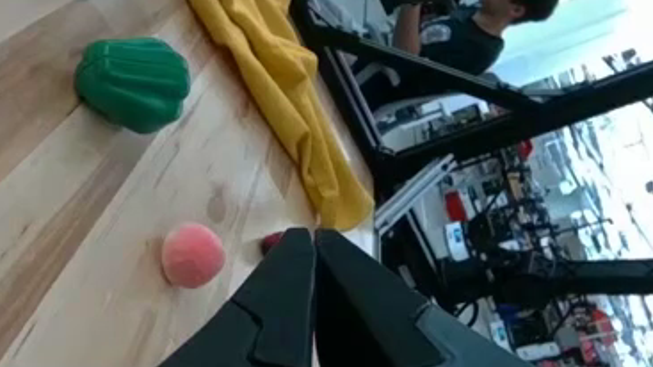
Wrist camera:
> Which half of the frame is the better place to drop a tool that must not touch the red ball seen at column 191, row 250, right or left?
Right.
> To drag the red ball seen at column 191, row 250 away from the centre of the photo, which way should it be pulled, left or right?
Left.
